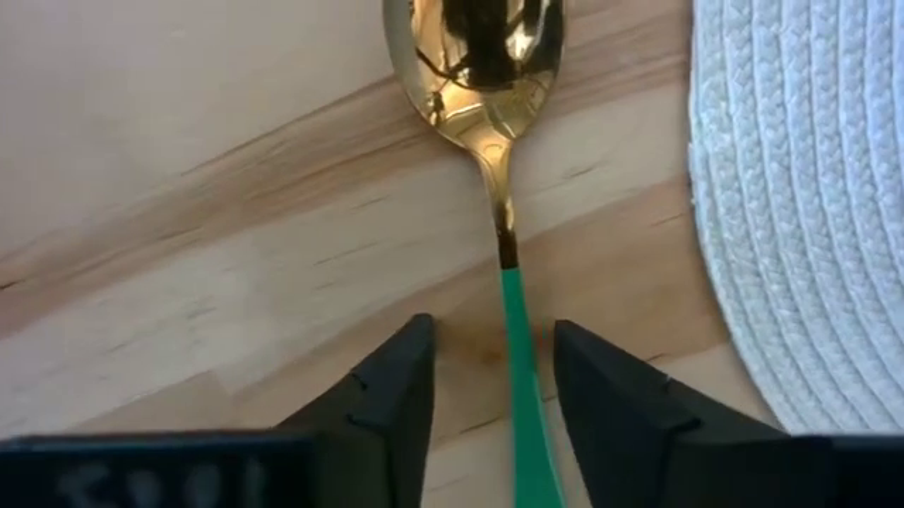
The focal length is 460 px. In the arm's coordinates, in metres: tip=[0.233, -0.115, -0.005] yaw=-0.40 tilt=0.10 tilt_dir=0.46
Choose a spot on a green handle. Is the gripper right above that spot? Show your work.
Green handle: pixel (517, 352)
Spot straight below the gripper: (498, 338)
Gap right in the image ≈ 0.004 m
Gap up in the image ≈ -0.001 m
Image right, in the arm's axes = (cos(yaw), sin(yaw)) = (cos(-0.40), sin(-0.40)) = (0.921, -0.389)
Image up, in the arm's axes = (-sin(yaw), cos(yaw)) = (0.389, 0.921)
Move = gap right · image right + gap up · image up = 0.004 · (0.921, -0.389) + (-0.001) · (0.389, 0.921) = (0.003, -0.002) m
Goal = tip + move = (0.233, -0.115) + (0.003, -0.002) = (0.236, -0.117) m
Length of the move = √(0.003² + (-0.002)²) = 0.004 m
Lined up (within 0.02 m)? 0.004 < 0.02, so yes
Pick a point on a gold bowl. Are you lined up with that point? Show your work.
Gold bowl: pixel (480, 57)
Spot straight below the gripper: (498, 338)
Gap right in the image ≈ -0.005 m
Gap up in the image ≈ 0.061 m
Image right, in the arm's axes = (cos(yaw), sin(yaw)) = (cos(-0.40), sin(-0.40)) = (0.921, -0.389)
Image up, in the arm's axes = (-sin(yaw), cos(yaw)) = (0.389, 0.921)
Move = gap right · image right + gap up · image up = -0.005 · (0.921, -0.389) + 0.061 · (0.389, 0.921) = (0.019, 0.058) m
Goal = tip + move = (0.233, -0.115) + (0.019, 0.058) = (0.252, -0.057) m
Length of the move = √(0.019² + 0.058²) = 0.061 m
Lined up (within 0.02 m)? 0.061 ≥ 0.02, so no
